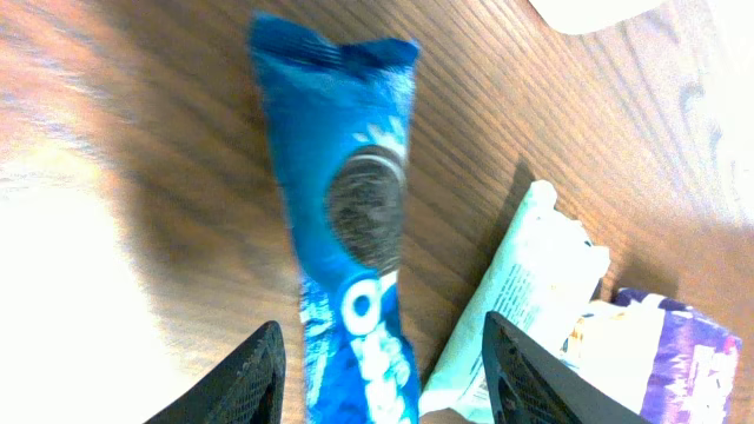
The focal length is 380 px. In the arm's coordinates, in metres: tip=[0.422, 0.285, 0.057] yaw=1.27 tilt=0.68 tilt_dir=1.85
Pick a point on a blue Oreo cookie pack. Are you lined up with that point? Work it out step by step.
Blue Oreo cookie pack: at (352, 224)
Where the gripper would land if lowered straight down: (282, 289)
Offset right in the picture ≈ 0.008 m
Offset up in the picture ≈ 0.029 m
Picture right, in the arm's axes = (cos(yaw), sin(yaw)) = (cos(1.27), sin(1.27)) = (0.296, 0.955)
Picture up, in the arm's axes = (-sin(yaw), cos(yaw)) = (-0.955, 0.296)
Move = offset right × picture right + offset up × picture up = 0.008 × (0.296, 0.955) + 0.029 × (-0.955, 0.296) = (-0.025, 0.016) m
New position = tip + move = (0.422, 0.285) + (-0.025, 0.016) = (0.397, 0.301) m
Length of the move = √((-0.025)² + 0.016²) = 0.030 m
Lined up (within 0.02 m)? 0.030 ≥ 0.02, so no
